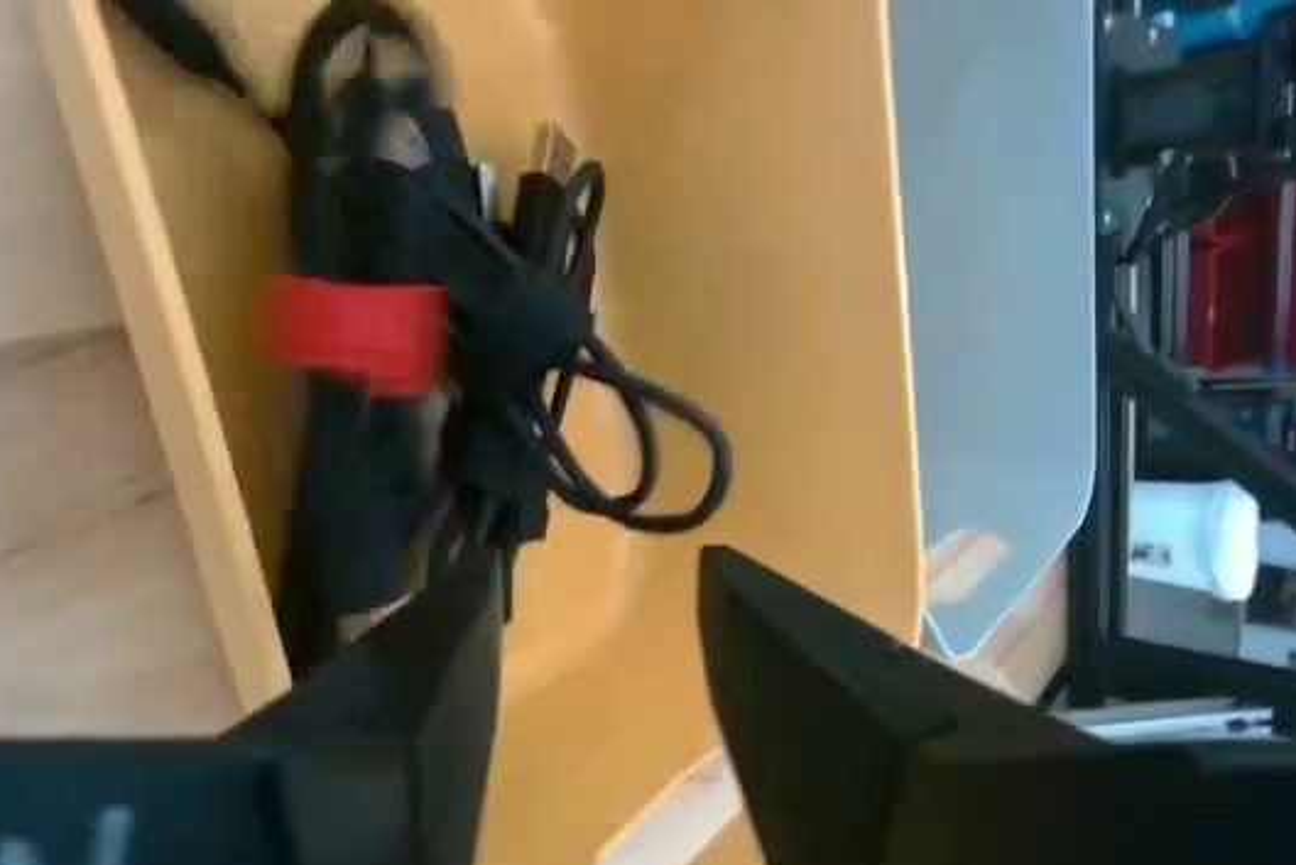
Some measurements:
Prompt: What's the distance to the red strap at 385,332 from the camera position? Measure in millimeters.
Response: about 139 millimeters

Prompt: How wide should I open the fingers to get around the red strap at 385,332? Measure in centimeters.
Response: about 1.8 centimeters

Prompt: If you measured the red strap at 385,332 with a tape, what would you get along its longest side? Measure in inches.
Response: about 1.3 inches

